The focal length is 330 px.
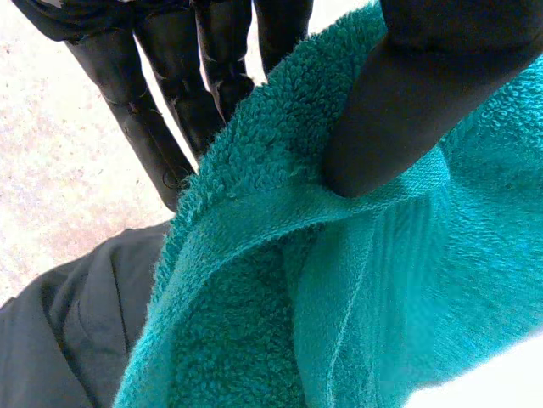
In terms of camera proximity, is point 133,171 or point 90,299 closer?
point 90,299

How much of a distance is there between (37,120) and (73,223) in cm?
18.7

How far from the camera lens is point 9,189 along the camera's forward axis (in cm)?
55.7

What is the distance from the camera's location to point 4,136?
0.537 m

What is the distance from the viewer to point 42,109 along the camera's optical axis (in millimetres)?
550

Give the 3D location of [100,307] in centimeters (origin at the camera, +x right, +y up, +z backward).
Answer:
(-13.7, -8.0, -26.4)

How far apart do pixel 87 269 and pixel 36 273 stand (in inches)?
16.11

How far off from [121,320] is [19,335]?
66 millimetres

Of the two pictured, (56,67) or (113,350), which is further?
(56,67)

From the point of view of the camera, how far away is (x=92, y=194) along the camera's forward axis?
0.610 m

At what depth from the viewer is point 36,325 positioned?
0.794ft

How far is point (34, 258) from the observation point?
23.46 inches

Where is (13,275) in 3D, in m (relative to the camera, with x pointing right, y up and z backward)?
(-0.461, -0.123, -0.589)

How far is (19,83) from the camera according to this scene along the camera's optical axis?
0.529 metres

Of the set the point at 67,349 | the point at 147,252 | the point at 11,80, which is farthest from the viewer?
the point at 11,80

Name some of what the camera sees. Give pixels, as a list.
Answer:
- towel (382,280)

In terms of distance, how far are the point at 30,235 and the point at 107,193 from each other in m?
0.146

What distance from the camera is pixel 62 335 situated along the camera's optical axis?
249mm
